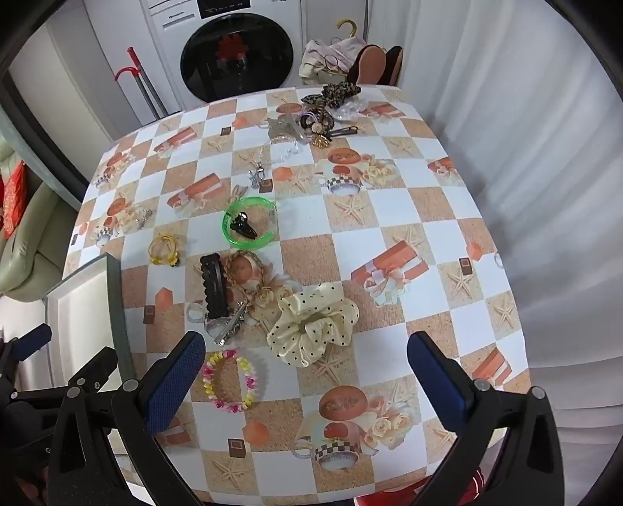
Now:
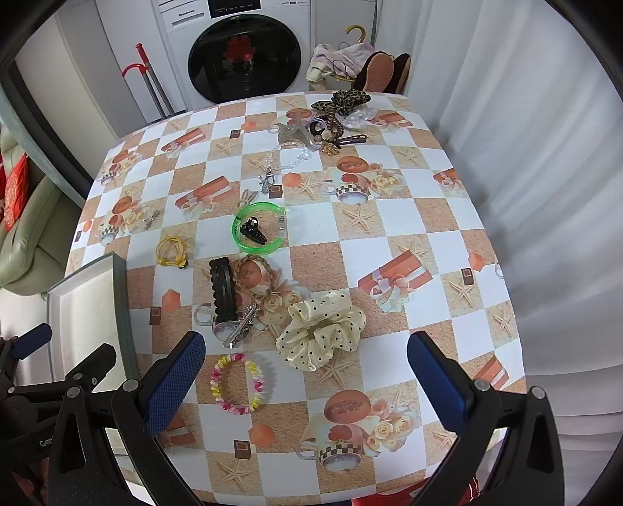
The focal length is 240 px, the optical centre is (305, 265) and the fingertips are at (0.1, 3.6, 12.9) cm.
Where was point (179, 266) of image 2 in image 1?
[171, 264]
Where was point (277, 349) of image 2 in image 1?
[268, 345]
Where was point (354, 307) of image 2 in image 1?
[346, 300]
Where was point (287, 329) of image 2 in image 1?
[277, 324]
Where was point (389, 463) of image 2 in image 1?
[388, 461]
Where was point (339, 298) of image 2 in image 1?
[330, 291]
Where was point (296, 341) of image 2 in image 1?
[287, 336]
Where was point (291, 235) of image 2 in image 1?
[282, 228]
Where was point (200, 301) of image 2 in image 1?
[192, 299]
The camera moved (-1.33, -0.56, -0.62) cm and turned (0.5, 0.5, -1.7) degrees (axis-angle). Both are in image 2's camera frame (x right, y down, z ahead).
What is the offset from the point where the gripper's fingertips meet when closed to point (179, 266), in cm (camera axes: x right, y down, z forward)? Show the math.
Match in image 1: (171, 264)
Lens distortion: too large to triangulate
Depth by eye: about 29.4 cm
Right of the camera: about -17.1 cm
Down from the camera: about 0.1 cm
Offset = (right, down, depth) - fingertips = (-17.1, 0.1, 29.4) - (0.1, 3.6, 12.9) = (-17.2, -3.5, 16.5) cm
Between the fingers? no
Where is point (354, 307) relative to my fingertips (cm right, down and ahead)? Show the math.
Match in image 1: (346, 300)
Lens distortion: too large to triangulate
Depth by eye: about 26.6 cm
Right of the camera: about 5.6 cm
Down from the camera: about 4.7 cm
Offset = (right, down, depth) - fingertips = (5.6, 4.7, 26.6) - (0.1, 3.6, 12.9) = (5.5, 1.1, 13.7) cm
Between the fingers? no
